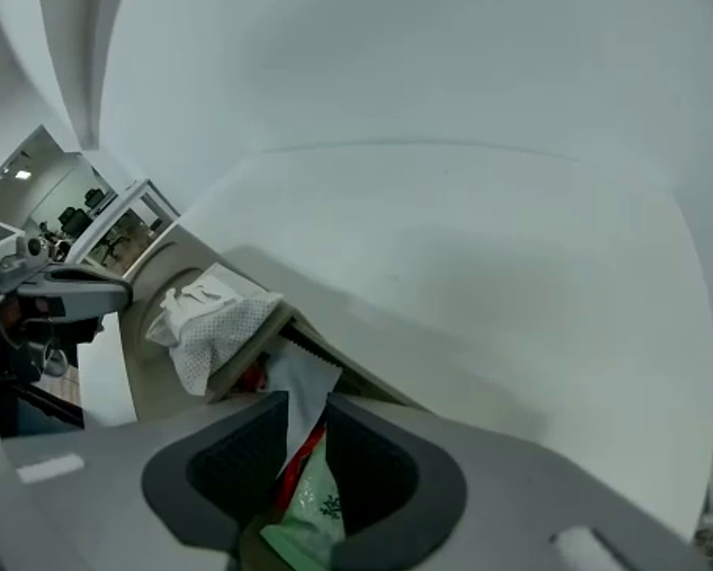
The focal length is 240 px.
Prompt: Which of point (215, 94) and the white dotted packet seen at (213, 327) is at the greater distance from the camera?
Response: point (215, 94)

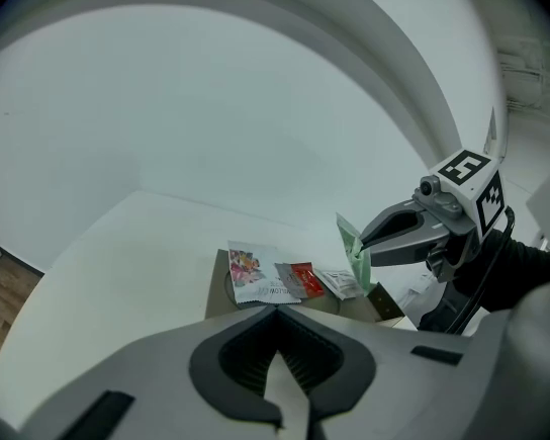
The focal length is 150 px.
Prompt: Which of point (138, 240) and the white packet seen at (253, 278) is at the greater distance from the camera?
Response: point (138, 240)

